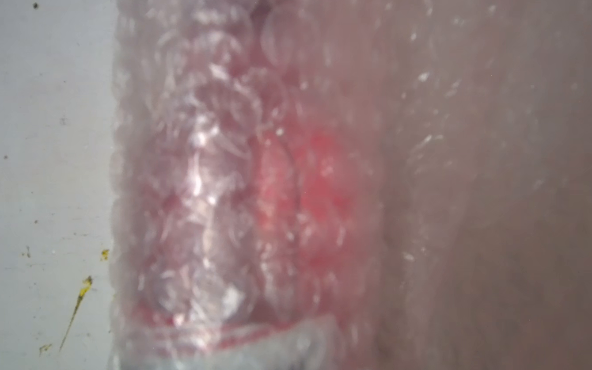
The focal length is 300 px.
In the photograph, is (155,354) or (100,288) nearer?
(155,354)

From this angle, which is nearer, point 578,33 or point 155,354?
point 155,354

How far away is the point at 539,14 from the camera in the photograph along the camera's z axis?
0.104 meters

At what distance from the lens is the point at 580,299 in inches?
4.10

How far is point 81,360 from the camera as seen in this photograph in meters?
0.101

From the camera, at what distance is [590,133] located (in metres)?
0.104

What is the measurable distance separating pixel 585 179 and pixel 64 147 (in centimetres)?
17.6

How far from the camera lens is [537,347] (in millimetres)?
104

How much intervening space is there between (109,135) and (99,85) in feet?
0.062

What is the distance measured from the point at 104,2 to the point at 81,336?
121 mm

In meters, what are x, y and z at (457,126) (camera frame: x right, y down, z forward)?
(0.049, -0.017, 0.102)

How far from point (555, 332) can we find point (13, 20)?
0.218 m

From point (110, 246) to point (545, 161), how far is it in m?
0.147

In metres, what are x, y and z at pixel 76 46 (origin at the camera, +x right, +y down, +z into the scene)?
(-0.086, -0.051, 0.105)

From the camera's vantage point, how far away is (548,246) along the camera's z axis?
10.4 cm

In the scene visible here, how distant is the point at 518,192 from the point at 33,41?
18.1cm

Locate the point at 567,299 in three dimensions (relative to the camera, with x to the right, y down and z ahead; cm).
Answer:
(8.0, 3.2, 10.4)

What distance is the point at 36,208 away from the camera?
0.103 m

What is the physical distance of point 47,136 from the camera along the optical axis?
4.07 inches

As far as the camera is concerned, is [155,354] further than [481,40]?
No

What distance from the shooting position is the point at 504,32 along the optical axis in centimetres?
10.3
